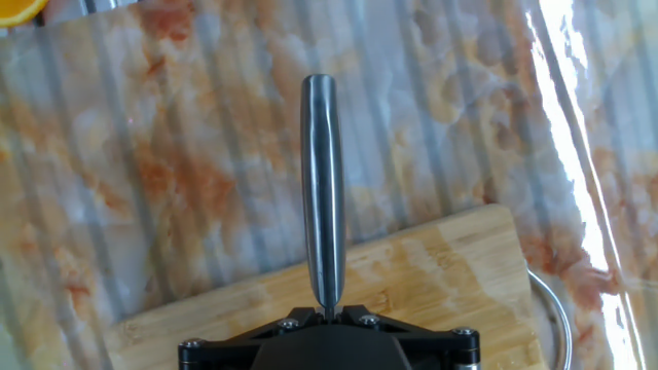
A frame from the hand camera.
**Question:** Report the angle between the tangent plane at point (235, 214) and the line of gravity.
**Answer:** 90°.

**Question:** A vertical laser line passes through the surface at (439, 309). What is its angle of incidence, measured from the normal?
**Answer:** 1°.

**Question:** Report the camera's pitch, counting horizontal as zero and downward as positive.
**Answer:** 85°.

